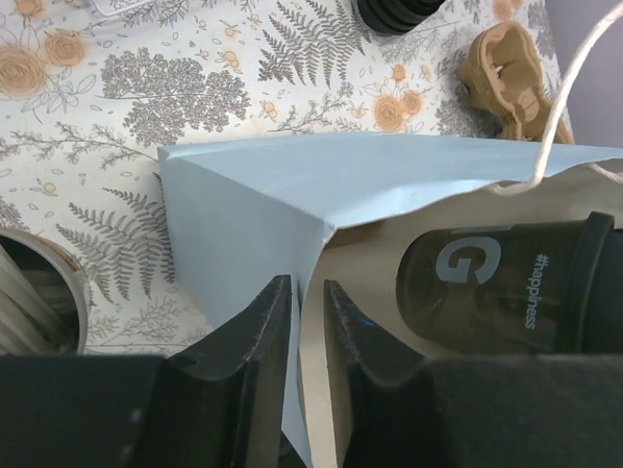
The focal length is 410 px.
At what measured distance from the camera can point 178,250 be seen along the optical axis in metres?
0.331

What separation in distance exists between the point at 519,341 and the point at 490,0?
57.6 centimetres

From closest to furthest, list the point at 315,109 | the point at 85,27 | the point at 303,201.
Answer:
the point at 303,201, the point at 85,27, the point at 315,109

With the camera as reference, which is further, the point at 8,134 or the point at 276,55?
the point at 276,55

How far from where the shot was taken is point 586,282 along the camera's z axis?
165mm

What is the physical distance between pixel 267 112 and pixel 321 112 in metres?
0.064

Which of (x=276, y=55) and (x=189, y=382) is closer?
(x=189, y=382)

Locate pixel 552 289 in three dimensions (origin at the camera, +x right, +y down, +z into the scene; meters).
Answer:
(0.103, 0.024, 0.173)

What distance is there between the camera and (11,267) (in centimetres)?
20.2

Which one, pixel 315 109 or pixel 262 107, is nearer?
pixel 262 107

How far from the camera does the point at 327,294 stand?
4.79 inches

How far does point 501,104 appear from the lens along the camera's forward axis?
50.2cm

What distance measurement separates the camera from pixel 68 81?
33.3cm

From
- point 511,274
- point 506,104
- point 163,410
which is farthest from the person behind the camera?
point 506,104

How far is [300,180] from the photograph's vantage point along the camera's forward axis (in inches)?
7.04

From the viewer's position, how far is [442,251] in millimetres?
228

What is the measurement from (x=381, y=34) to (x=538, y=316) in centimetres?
41.4

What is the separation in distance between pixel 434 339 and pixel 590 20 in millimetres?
677

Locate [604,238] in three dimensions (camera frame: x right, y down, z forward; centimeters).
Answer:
(12.4, 0.2, 17.1)

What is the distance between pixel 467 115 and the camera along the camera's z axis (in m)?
0.553

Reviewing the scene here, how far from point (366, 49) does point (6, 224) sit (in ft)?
1.313

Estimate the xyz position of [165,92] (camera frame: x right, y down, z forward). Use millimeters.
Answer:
(-133, -128, 369)

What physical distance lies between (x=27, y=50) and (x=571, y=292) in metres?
0.404
